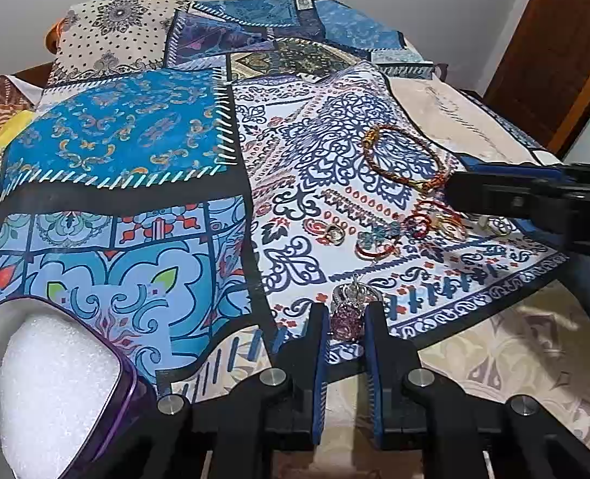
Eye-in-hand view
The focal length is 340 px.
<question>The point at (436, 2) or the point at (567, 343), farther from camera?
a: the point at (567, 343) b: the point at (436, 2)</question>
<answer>b</answer>
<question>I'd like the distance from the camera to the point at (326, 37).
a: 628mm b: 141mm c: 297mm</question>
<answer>a</answer>
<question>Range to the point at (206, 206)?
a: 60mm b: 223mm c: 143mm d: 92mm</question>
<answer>b</answer>
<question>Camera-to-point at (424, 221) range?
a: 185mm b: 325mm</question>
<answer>a</answer>
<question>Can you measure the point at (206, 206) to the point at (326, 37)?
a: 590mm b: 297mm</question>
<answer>a</answer>
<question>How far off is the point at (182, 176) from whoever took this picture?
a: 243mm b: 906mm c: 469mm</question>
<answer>a</answer>
